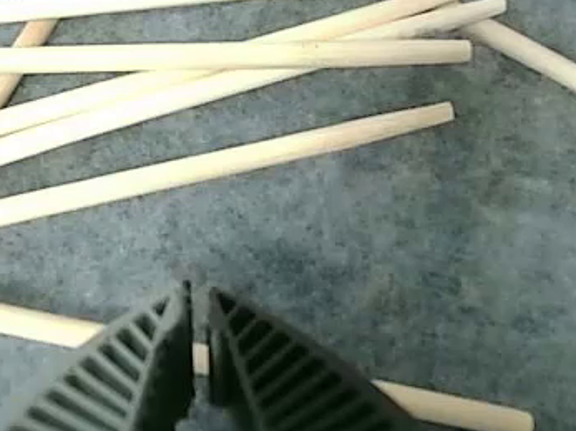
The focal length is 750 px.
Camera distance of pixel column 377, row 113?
16 centimeters
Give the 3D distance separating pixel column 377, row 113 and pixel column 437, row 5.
3 centimeters
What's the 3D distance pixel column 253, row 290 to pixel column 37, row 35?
7 centimeters
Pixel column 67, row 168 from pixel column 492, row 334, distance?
9 centimeters
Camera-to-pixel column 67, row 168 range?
16 centimeters
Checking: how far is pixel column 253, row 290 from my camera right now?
15 centimeters
